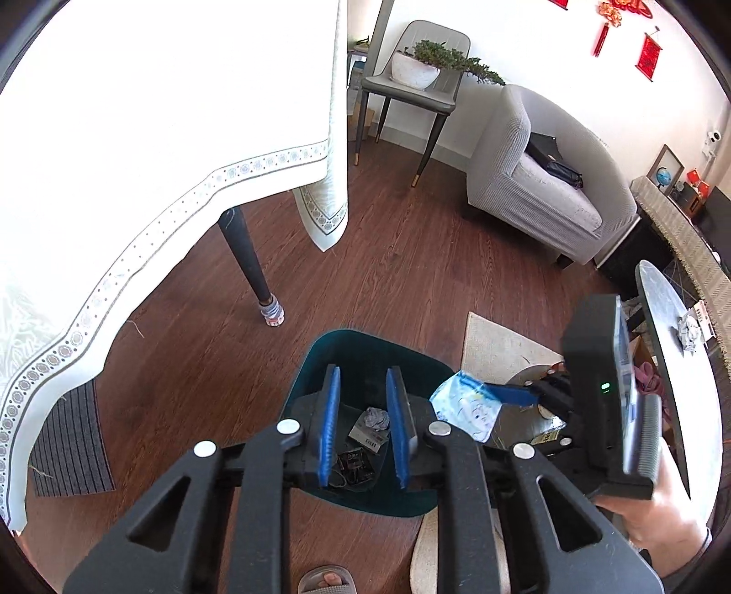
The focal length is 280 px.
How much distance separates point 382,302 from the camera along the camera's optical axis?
0.783 metres

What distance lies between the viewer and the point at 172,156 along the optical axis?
0.471ft

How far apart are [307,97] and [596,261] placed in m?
1.869

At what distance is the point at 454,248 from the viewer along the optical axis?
39.48 inches

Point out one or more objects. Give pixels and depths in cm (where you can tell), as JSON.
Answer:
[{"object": "potted plant", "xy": [421, 66], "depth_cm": 85.4}, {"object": "crumpled grey paper ball", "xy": [377, 418], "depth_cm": 52.7}, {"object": "bin", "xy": [320, 361]}, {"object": "grey sofa", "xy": [539, 183], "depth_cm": 83.2}]

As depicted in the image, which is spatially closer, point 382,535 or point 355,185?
point 382,535

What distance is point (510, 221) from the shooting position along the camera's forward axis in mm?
1015

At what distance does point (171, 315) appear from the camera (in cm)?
61.5

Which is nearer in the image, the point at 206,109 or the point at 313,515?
the point at 206,109

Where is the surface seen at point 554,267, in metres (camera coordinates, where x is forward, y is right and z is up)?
(1.135, 0.938, 0.170)

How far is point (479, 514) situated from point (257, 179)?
29.1cm

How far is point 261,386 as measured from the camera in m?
0.576

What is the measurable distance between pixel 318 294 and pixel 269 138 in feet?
1.809

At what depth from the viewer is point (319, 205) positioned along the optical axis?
15.07 inches

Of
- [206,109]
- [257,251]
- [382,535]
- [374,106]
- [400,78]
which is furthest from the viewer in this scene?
[374,106]

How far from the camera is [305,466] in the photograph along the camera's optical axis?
0.217ft

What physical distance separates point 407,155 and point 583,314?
1.581m

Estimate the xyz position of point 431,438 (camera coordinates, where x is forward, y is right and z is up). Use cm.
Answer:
(7.8, 2.1, -4.2)
